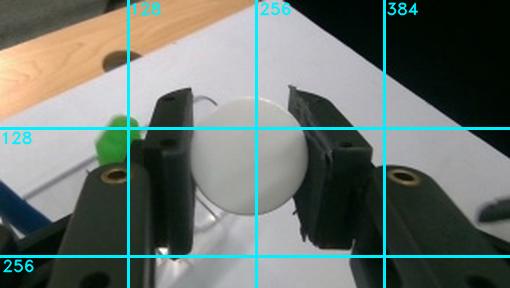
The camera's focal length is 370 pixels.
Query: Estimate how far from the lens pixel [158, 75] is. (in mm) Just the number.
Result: 367
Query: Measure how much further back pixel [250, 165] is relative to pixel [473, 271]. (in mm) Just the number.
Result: 39
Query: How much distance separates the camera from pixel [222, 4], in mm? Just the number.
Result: 516
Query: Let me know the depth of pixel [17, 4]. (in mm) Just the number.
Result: 1288
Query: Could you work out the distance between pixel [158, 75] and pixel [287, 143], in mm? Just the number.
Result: 296
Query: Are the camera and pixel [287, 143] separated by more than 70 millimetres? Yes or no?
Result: Yes.
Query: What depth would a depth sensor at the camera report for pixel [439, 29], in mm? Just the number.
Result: 1023
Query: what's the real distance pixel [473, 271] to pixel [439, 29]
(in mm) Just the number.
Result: 1108
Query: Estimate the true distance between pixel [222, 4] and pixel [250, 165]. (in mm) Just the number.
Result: 466
